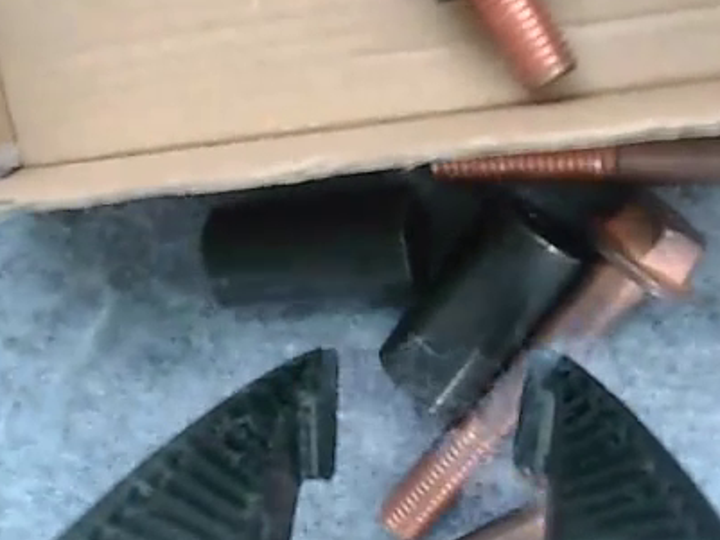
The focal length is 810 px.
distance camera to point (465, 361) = 12.8 centimetres
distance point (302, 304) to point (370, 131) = 4.0 centimetres
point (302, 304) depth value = 14.7 centimetres
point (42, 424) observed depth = 16.8 centimetres
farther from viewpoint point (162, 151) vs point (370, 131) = Point (162, 151)
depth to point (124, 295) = 15.6 centimetres
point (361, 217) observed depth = 12.8 centimetres
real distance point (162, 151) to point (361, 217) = 3.9 centimetres
